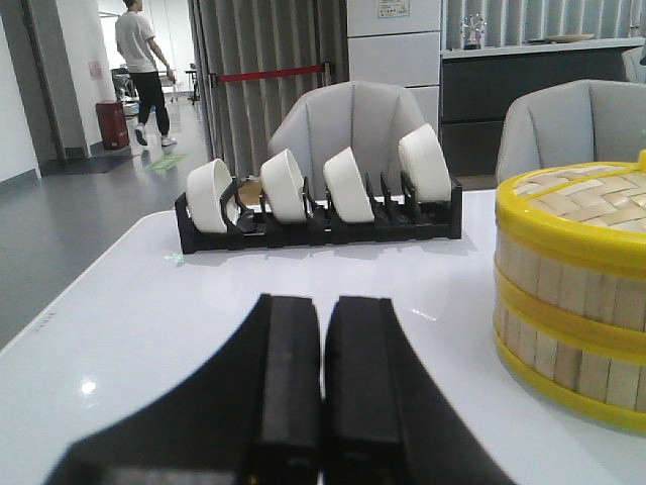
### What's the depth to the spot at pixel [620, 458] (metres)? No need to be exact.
0.33

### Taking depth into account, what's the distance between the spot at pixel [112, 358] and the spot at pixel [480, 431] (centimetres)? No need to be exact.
34

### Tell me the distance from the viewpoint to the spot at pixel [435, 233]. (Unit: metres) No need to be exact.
0.70

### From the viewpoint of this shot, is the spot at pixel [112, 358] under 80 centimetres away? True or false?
True

